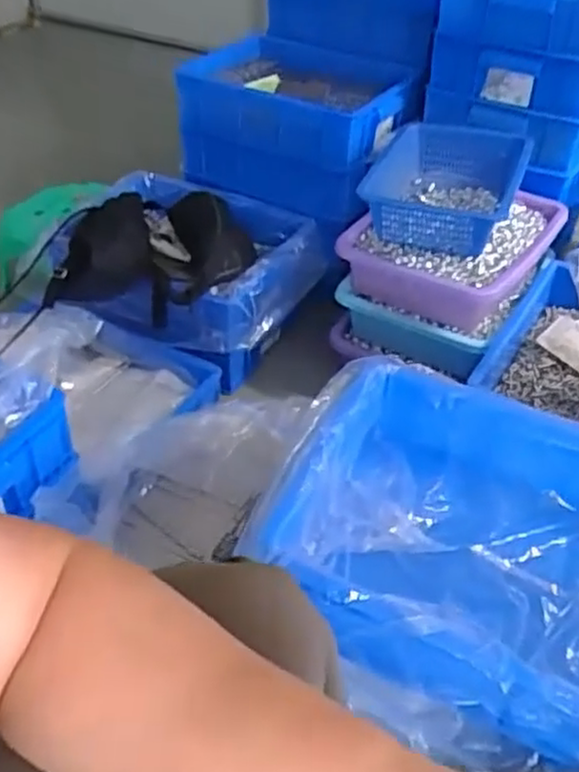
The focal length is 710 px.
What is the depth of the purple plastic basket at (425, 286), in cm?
123.0
